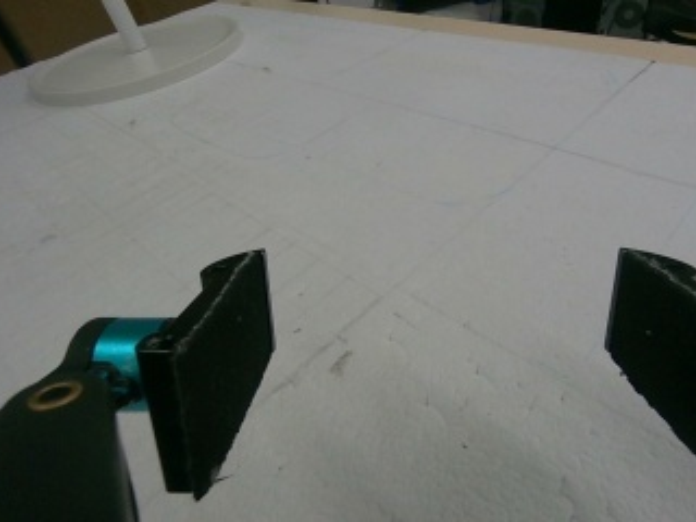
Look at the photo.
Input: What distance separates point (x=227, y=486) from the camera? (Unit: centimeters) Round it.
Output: Estimated at 14cm.
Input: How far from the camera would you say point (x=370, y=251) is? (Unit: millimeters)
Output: Maybe 210mm.
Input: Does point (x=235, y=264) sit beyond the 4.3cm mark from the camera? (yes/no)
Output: yes
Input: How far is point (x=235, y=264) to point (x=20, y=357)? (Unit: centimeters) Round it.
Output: About 16cm apart.
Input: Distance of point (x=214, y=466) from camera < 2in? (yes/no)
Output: no
